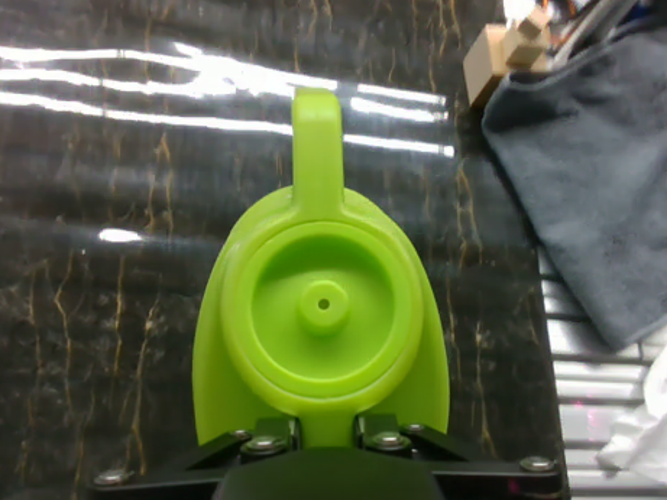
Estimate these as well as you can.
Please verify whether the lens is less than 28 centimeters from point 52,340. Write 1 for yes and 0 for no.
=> 0
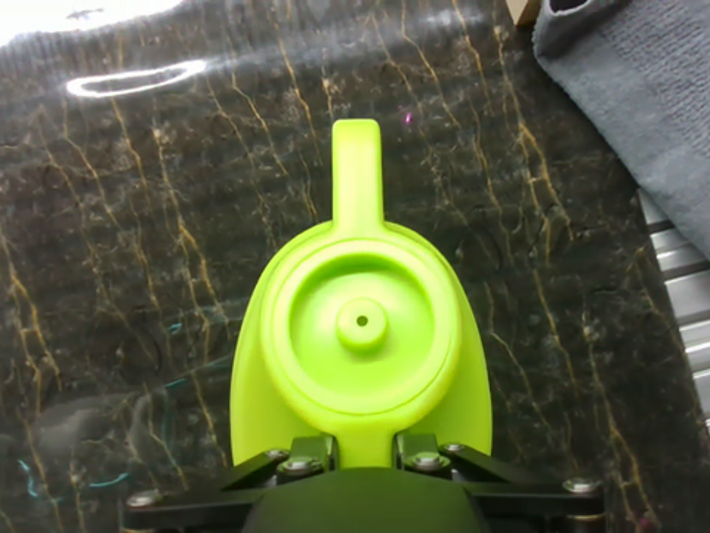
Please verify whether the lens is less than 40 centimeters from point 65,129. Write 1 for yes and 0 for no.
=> 0
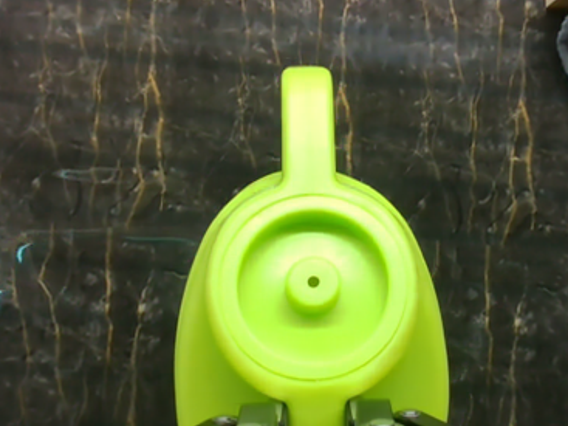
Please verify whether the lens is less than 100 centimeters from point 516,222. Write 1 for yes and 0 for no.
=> 1
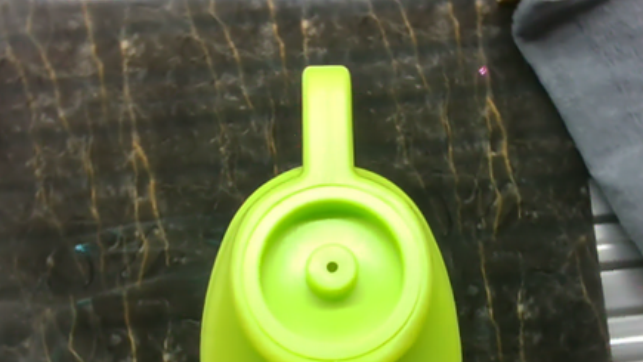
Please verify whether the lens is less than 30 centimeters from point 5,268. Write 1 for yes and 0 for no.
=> 0
